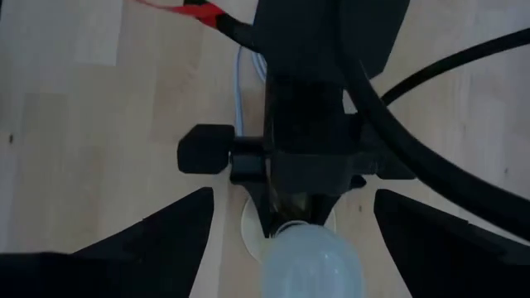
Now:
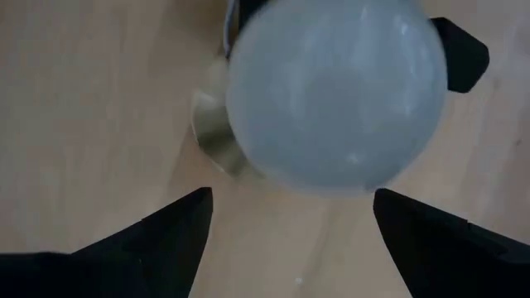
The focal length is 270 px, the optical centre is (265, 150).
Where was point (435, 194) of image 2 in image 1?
hidden
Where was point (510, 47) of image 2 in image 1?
[468, 93]
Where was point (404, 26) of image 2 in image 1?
moved
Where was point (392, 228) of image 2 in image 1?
on the gripper
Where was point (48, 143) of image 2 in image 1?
hidden
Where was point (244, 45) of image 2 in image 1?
moved
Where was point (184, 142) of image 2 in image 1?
[223, 248]
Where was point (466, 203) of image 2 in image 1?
hidden
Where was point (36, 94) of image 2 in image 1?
hidden
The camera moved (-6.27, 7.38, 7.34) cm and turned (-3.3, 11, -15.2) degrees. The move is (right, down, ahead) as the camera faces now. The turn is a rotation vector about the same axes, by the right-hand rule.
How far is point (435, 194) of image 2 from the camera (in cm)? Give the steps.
Match in image 1: hidden, so can't triangulate
Depth by eye: about 26.0 cm
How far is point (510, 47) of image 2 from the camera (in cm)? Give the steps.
Match in image 1: (468, 93)
Lens distortion: small
Without the rotation = (468, 93) rotated by (3.3, -11, 15.2) degrees = (406, 127)
Shift in x = 406 - 510 = -104 px
Pixels from centre = 406 - 265 = 141 px
Depth = (focal length * move right - pixels from centre * move ahead) / shift = (270 * (-6.27) - 141 * 7.34) / (-104) = (-1692.9 - 1034.94) / (-104) = -2727.84 / (-104) = 26.2 cm
